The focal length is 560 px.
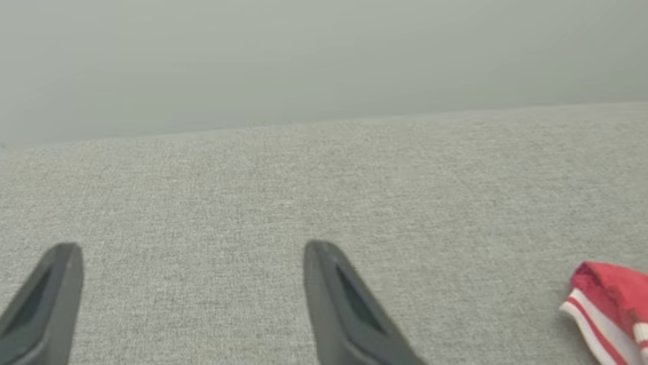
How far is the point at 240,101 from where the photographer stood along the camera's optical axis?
0.662 meters

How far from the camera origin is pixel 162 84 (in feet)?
2.095

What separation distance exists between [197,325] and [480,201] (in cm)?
16.9

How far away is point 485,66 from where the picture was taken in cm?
67.1

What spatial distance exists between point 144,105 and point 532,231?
479 millimetres

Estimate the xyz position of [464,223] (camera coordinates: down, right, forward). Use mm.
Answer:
(21, 69, 310)

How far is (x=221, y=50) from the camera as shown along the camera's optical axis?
2.053 ft

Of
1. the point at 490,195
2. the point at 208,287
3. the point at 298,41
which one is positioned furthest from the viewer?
the point at 298,41

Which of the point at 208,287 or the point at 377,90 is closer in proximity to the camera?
the point at 208,287

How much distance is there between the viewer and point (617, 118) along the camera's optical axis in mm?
441

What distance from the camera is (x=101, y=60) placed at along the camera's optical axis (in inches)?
24.15

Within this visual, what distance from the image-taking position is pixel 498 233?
304 mm

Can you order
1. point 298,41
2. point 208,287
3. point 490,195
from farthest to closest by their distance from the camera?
point 298,41 → point 490,195 → point 208,287

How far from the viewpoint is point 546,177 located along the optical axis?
0.354 meters

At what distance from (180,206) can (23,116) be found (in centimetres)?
44.4

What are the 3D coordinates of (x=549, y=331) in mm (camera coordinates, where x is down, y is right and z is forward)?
(60, 88, 249)

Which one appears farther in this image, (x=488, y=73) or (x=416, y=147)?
(x=488, y=73)

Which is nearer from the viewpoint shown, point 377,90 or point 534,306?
point 534,306

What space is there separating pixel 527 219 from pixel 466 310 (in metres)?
0.080

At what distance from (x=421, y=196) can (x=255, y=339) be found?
0.456ft

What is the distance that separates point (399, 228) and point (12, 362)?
25.2 cm

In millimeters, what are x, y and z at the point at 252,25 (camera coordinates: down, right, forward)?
(-170, -78, 614)

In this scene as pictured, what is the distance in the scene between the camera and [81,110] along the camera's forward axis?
64.5cm
